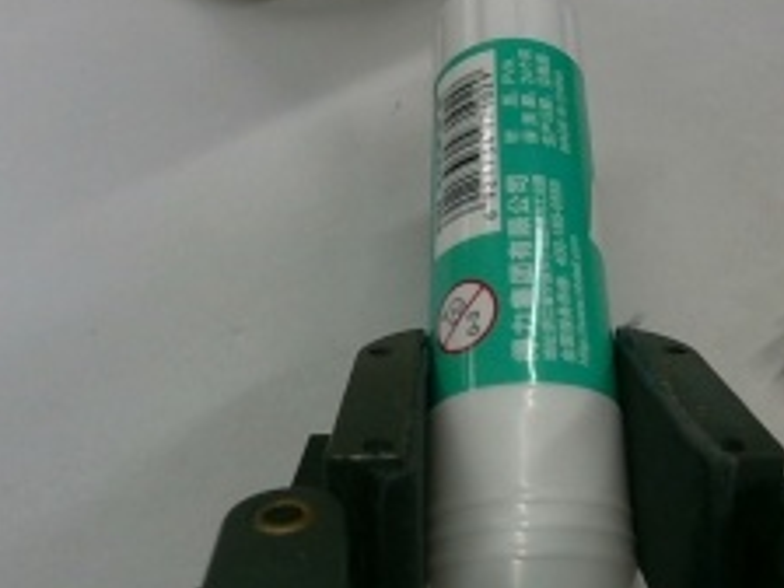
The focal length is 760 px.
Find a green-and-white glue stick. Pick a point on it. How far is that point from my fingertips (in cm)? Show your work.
Where the fingertips would meet: pixel (522, 390), depth: about 11.4 cm
Green-and-white glue stick: pixel (519, 271), depth: about 8.6 cm
Ahead = object depth - fingertip depth = 8.6 - 11.4 = -2.8 cm
Right of the fingertips: about -0.3 cm
Down from the fingertips: about -1.5 cm
Straight-line distance = sqrt(ahead^2 + right^2 + down^2) = sqrt((-2.8)^2 + (-0.3)^2 + (-1.5)^2) = 3.2 cm
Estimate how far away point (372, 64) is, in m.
0.179
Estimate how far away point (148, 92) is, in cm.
16.9
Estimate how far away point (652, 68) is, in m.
0.186
